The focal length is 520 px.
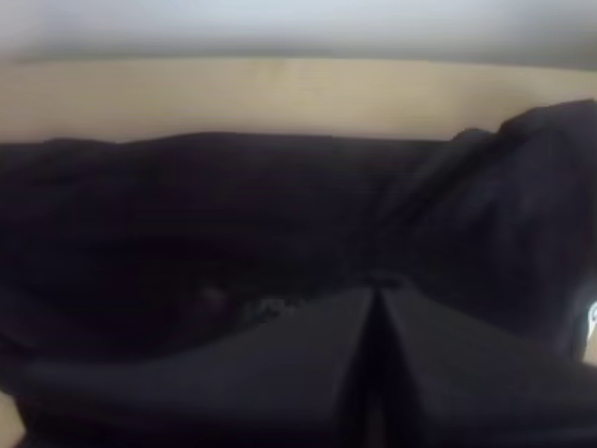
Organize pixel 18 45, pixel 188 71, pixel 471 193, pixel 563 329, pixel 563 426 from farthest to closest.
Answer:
pixel 18 45 → pixel 188 71 → pixel 471 193 → pixel 563 329 → pixel 563 426

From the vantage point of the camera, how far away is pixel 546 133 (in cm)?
29.0

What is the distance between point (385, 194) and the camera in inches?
12.45

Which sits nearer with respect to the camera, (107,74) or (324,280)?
(324,280)

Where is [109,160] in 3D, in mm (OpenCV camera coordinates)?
(-165, -51, 425)

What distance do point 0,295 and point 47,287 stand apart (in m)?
0.057

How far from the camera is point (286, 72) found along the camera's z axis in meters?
0.455

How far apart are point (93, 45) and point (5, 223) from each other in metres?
0.422

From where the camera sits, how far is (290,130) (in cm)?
40.9

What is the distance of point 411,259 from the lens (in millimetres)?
285

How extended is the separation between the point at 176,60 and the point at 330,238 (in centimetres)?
30.9

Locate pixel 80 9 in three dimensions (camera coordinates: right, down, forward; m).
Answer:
(-0.339, -0.305, 0.679)

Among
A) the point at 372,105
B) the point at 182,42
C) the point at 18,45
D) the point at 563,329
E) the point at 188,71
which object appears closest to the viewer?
the point at 563,329

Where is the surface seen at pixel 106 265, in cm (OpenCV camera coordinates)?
(-14.3, 3.3, 36.4)

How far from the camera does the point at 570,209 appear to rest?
265mm

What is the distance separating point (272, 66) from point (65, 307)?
0.918 ft

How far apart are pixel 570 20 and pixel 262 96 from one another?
325 mm

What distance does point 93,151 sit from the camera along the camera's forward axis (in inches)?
17.48

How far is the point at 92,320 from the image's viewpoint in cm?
34.1

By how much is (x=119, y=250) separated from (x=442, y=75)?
0.955 feet

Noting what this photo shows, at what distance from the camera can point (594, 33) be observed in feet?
1.473

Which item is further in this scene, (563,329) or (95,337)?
(95,337)

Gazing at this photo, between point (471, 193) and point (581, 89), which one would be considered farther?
point (581, 89)
